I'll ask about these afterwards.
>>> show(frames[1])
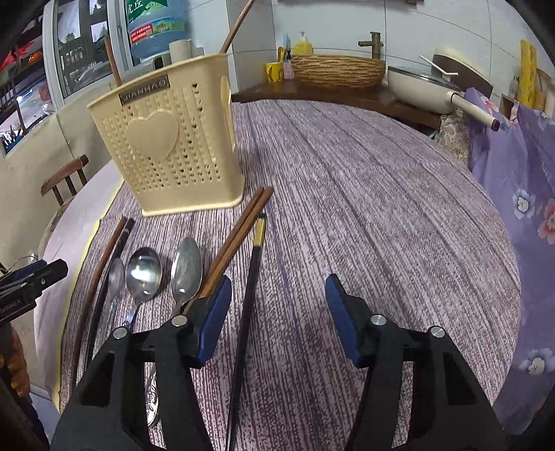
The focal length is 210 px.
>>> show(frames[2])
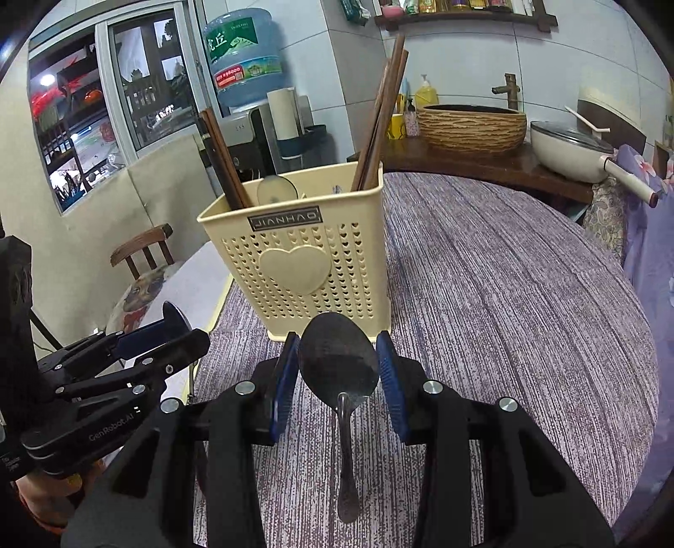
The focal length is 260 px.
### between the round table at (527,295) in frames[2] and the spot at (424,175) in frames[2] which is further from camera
the spot at (424,175) in frames[2]

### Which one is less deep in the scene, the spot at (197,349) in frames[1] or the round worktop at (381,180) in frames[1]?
the spot at (197,349) in frames[1]

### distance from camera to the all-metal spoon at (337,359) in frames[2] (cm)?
11.5 centimeters

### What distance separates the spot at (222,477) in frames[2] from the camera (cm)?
4.3 centimeters

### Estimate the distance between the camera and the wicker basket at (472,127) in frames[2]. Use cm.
55.1 centimeters

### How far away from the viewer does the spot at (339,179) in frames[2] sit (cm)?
21.3 centimeters

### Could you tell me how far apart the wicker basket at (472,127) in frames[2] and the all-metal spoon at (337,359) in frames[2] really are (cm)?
71.4 centimeters

